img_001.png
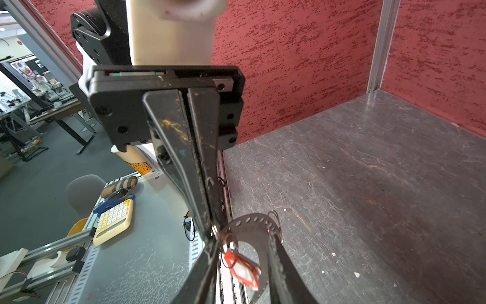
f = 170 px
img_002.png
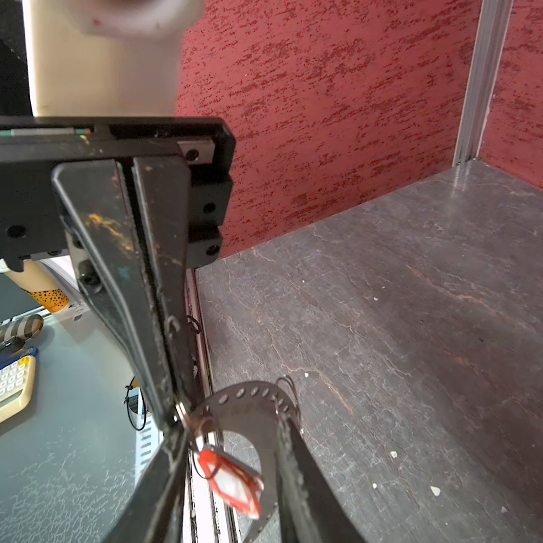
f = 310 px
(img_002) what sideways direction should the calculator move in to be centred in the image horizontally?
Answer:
Right
